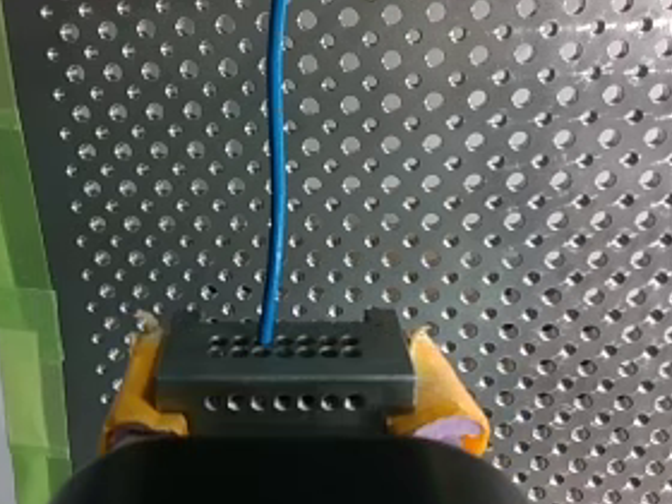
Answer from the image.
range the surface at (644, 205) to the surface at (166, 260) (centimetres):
24.4
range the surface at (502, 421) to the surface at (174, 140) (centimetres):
23.5
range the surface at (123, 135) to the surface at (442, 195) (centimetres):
16.7
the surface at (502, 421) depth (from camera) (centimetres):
40.8
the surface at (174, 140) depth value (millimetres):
369
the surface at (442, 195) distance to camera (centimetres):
36.9
